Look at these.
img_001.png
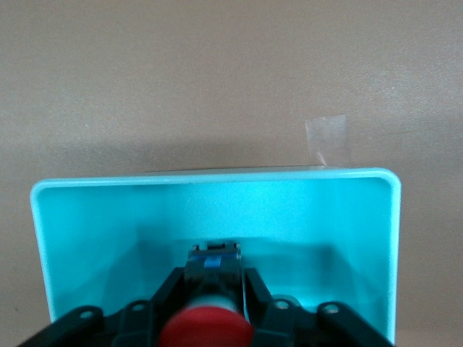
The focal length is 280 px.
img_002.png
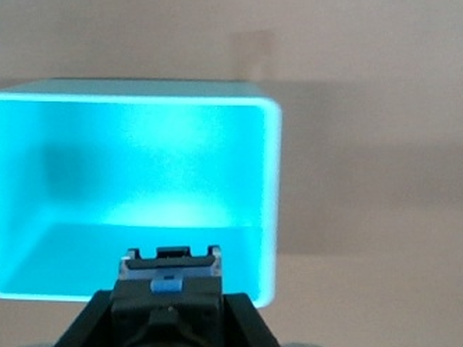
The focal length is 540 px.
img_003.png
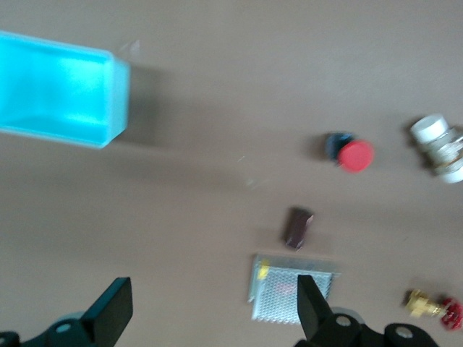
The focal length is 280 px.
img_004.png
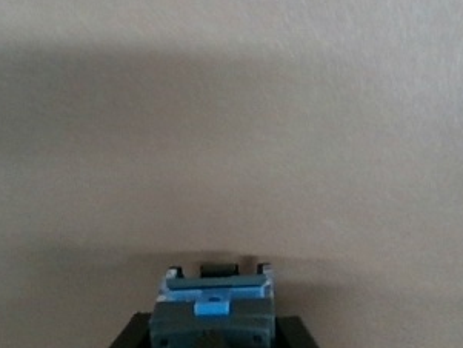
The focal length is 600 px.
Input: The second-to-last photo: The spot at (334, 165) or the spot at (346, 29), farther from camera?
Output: spot at (334, 165)
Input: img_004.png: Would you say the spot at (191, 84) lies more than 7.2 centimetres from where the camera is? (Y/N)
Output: Y
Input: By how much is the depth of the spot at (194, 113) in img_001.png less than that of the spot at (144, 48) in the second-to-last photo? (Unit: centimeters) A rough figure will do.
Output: 20
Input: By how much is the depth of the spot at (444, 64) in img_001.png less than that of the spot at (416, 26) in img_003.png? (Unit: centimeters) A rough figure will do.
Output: 20
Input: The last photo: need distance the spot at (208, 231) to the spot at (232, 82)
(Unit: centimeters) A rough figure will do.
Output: 5
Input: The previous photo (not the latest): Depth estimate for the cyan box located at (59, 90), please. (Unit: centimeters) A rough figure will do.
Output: 39
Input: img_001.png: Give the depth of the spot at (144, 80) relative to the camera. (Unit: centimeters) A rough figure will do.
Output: 18
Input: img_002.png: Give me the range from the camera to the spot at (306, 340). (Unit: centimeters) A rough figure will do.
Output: 38
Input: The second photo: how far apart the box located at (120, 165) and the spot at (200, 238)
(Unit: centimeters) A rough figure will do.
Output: 7
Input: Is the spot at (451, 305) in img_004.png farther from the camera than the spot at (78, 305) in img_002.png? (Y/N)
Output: N
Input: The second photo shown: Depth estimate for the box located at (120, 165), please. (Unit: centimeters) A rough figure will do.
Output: 33
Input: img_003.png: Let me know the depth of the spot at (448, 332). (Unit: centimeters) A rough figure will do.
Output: 51
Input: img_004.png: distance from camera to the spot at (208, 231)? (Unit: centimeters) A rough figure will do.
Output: 19
